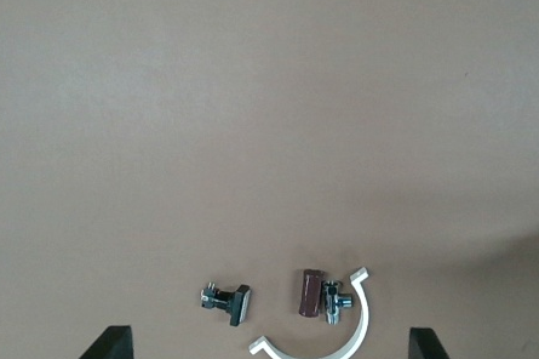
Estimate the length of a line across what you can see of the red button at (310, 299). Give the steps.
True size ≈ 6.5 cm
Edge pixels: (309, 317), (314, 270)
Size in pixels = sqrt((314 - 309)^2 + (317 - 270)^2) = 47 px
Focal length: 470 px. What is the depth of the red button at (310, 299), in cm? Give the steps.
Distance = focal length * true size / size in pixels = 470 * 6.5 / 47 = 65.0 cm
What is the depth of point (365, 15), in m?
0.639
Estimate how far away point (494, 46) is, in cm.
64.8
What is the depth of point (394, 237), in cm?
66.8
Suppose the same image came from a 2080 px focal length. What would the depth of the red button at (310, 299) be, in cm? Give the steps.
Distance = focal length * true size / size in pixels = 2080 * 6.5 / 47 = 287.7 cm
